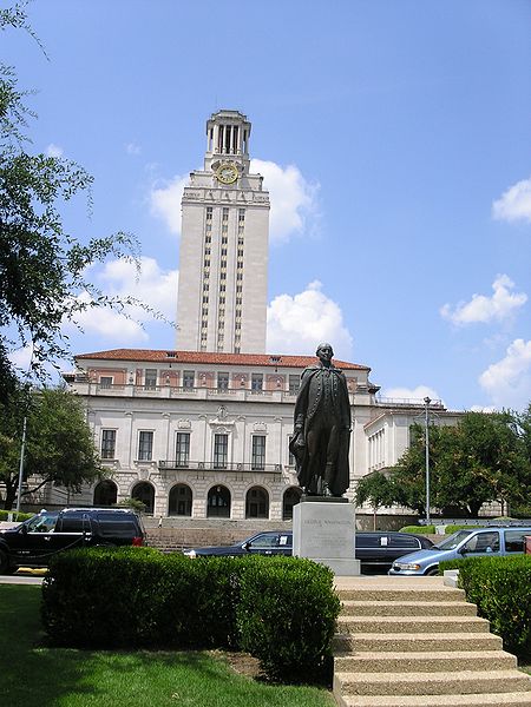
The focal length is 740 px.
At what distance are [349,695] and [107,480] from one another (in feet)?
211

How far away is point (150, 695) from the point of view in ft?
23.8

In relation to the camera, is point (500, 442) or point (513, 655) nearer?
point (513, 655)

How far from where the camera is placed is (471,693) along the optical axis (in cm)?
752

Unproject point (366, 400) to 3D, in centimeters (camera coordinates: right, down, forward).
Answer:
(999, 462, 7344)

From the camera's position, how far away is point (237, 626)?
8641mm

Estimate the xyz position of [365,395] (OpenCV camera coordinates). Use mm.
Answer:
(9926, 4170, 73812)

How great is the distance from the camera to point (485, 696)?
24.3ft

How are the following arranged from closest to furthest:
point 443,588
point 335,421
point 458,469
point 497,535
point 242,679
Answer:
point 242,679 < point 443,588 < point 335,421 < point 497,535 < point 458,469

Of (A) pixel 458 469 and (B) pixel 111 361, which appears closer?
(A) pixel 458 469

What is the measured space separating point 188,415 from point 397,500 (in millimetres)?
23763

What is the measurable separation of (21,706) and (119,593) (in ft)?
7.72

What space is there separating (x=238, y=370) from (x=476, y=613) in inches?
2668

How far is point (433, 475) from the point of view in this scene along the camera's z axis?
54375mm

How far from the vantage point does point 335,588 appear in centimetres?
871

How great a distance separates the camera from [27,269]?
11.4 metres

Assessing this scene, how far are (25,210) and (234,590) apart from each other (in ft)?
22.8

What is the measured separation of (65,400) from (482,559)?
50.2 metres

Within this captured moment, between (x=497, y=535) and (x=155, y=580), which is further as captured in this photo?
(x=497, y=535)

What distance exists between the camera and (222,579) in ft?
30.2

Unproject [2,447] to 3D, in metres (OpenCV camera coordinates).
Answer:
(-15.92, 5.69, 44.97)

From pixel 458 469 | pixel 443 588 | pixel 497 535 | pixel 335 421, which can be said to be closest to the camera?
pixel 443 588

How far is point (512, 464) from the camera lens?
5219cm
